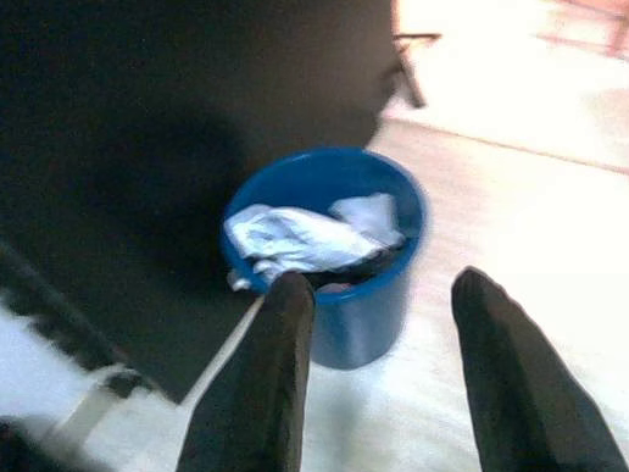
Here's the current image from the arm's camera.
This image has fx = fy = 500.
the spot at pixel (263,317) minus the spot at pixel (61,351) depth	-64.7 cm
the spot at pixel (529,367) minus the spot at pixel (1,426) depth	-60.4 cm
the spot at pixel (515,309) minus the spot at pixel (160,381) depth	-67.9 cm
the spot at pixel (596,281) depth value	87.4 cm
